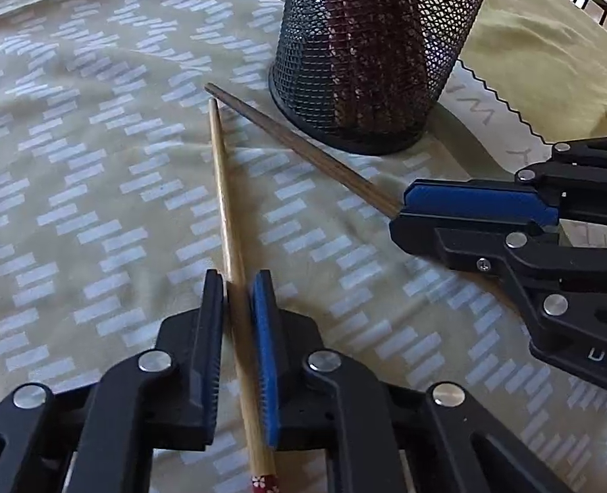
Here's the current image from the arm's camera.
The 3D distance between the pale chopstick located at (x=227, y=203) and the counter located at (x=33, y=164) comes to 0.083 metres.
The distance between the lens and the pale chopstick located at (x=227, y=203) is 0.141 metres.
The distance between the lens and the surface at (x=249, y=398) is 0.112 metres.
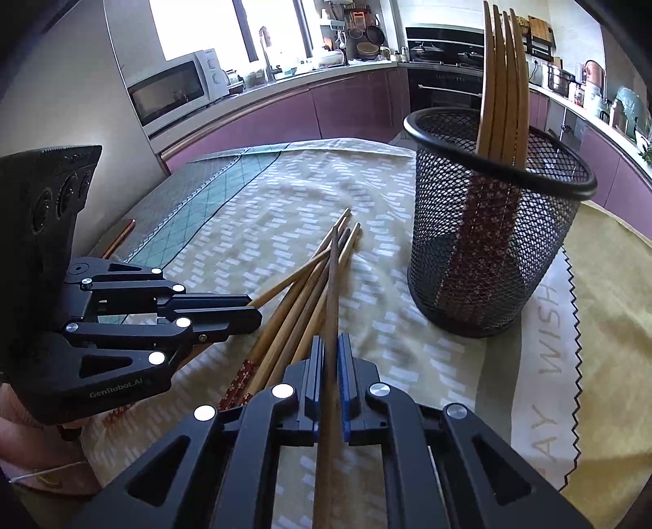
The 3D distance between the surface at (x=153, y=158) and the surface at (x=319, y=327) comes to 0.547 metres.
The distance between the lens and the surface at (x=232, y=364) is 0.136 metres.
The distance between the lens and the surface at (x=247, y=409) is 0.068 metres.
